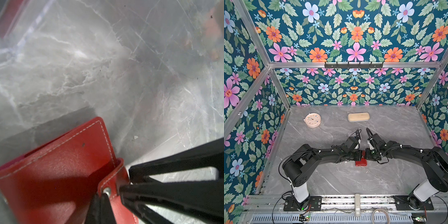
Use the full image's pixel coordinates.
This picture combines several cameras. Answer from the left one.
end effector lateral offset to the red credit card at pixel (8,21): 6 centimetres to the left
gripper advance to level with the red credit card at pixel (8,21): 5 centimetres
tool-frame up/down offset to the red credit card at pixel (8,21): 10 centimetres up
